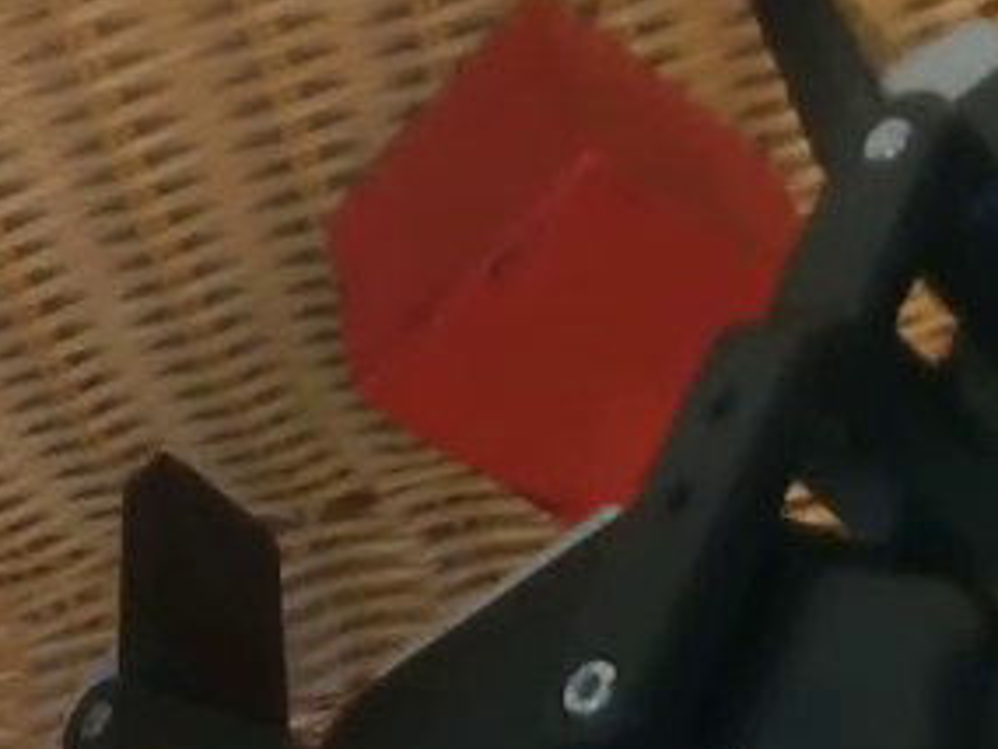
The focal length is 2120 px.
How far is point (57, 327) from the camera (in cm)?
35.4
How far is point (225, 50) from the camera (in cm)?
32.4
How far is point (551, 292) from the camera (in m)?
0.281
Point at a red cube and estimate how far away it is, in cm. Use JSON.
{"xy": [548, 250], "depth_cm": 27.8}
